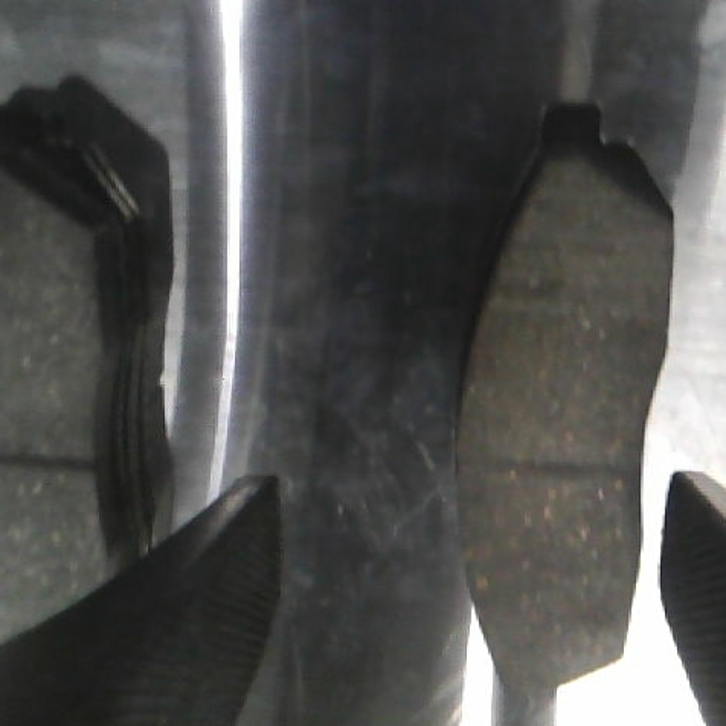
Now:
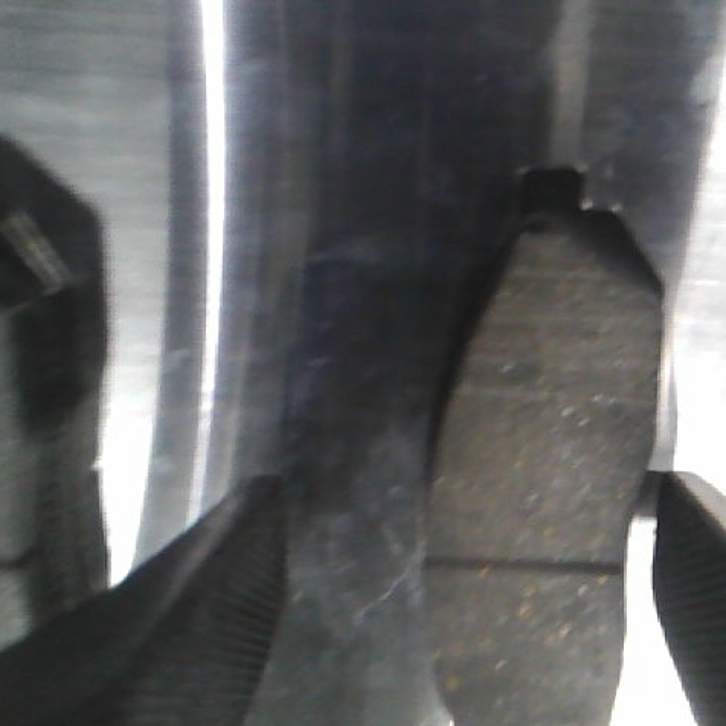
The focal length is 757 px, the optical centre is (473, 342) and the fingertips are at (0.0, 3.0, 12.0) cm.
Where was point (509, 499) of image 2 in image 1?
[535, 406]
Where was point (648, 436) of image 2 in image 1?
[661, 348]
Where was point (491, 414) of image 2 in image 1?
[519, 326]
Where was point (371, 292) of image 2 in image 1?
[410, 218]
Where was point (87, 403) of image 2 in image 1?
[156, 323]
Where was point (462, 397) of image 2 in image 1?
[492, 311]
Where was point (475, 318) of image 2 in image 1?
[503, 238]
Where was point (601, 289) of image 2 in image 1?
[617, 211]
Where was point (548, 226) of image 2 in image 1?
[569, 155]
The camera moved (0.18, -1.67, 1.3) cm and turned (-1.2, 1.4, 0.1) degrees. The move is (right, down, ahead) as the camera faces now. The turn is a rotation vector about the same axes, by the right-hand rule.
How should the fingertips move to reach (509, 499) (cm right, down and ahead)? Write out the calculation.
In image 1: (535, 406)
Lens distortion: small
Without the rotation = (535, 406) rotated by (1.2, -1.4, -0.1) degrees = (516, 390)
Shift in y = 390 - 499 = -109 px
Pixels from centre = 390 - 342 = 48 px
Depth = (focal length · move down - pixels from centre · move ahead) / shift = (757 · (-1.67) - 48 · 1.3) / (-109) = (-1264.19 - 62.4) / (-109) = -1326.59 / (-109) = 12.2 cm
Right of the camera = (x - centre x) · depth / focal length = (509 - 473) · 12.2 / 757 = 0.6 cm
Down from the camera = (y - centre y) · depth / focal length = (499 - 342) · 12.2 / 757 = 2.5 cm
From the fingertips = (right, down, depth) - fingertips = (0.6, 2.5, 12.2) - (0.0, 3.0, 12.0) = (0.6, -0.5, 0.2) cm
Would the fingertips close on that exact spot? yes
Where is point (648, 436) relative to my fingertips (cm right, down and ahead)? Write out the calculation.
In image 1: (661, 348)
Lens distortion: small
Without the rotation = (661, 348) rotated by (1.2, -1.4, -0.1) degrees = (641, 332)
Shift in y = 332 - 436 = -104 px
Pixels from centre = 332 - 342 = -10 px
Depth = (focal length · move down - pixels from centre · move ahead) / shift = (757 · (-1.67) - (-10) · 1.3) / (-104) = (-1264.19 - (-13)) / (-104) = -1251.19 / (-104) = 12.0 cm
Right of the camera = (x - centre x) · depth / focal length = (648 - 473) · 12.0 / 757 = 2.8 cm
Down from the camera = (y - centre y) · depth / focal length = (436 - 342) · 12.0 / 757 = 1.5 cm
From the fingertips = (right, down, depth) - fingertips = (2.8, 1.5, 12.0) - (0.0, 3.0, 12.0) = (2.8, -1.5, 0.0) cm
Would the fingertips close on that exact spot? maybe
